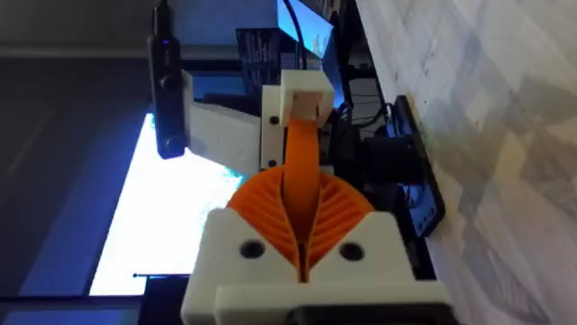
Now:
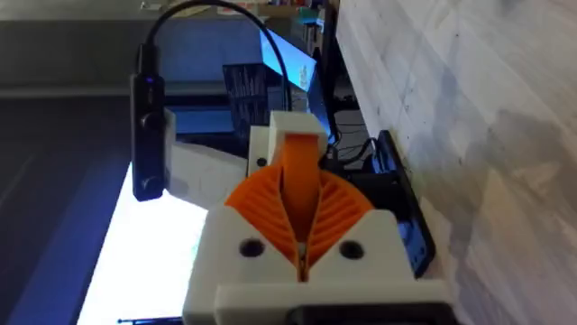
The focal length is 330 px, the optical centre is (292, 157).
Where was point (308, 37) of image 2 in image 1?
[325, 2]
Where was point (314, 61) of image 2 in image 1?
[330, 26]
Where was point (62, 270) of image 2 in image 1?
[79, 225]
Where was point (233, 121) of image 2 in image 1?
[246, 86]
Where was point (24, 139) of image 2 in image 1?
[39, 98]
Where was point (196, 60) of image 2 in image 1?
[208, 22]
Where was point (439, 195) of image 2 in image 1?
[453, 159]
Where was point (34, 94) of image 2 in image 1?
[48, 53]
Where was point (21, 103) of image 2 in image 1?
[35, 62]
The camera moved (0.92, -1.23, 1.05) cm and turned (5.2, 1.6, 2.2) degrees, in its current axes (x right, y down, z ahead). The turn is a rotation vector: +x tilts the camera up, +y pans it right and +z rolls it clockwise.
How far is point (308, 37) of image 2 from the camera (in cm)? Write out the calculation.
Same point in image 1: (325, 2)
Lens distortion: small
With the camera's turn undone = (325, 2) rotated by (-5.2, -1.6, -2.2) degrees = (309, 37)
Disparity in x = 309 - 308 = 1 px, too small to triangulate
Depth by eye ~ 180.3 cm
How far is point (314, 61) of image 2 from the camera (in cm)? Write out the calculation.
Same point in image 1: (330, 26)
Lens distortion: small
With the camera's turn undone = (330, 26) rotated by (-5.2, -1.6, -2.2) degrees = (315, 59)
Disparity in y = 59 - 61 = -2 px, too small to triangulate
Depth by eye ~ 113.3 cm
